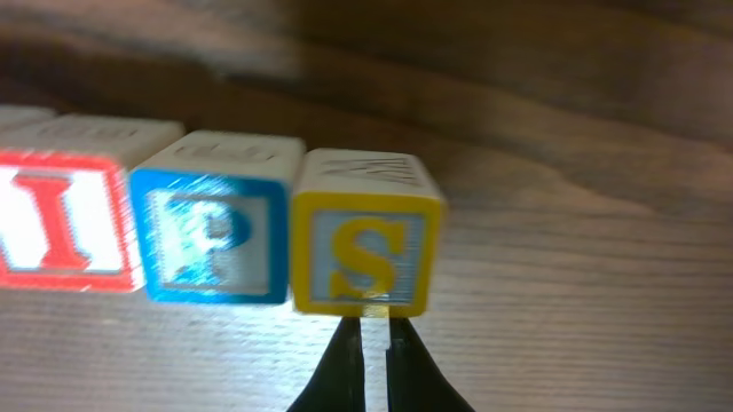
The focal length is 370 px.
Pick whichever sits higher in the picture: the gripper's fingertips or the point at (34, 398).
In the picture, the gripper's fingertips appear higher than the point at (34, 398).
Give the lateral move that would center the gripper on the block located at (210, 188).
2.8 centimetres to the left to line up with the block located at (210, 188).
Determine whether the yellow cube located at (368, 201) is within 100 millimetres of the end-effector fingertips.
yes
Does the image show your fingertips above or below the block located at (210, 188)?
In the image, the fingertips are below the block located at (210, 188).
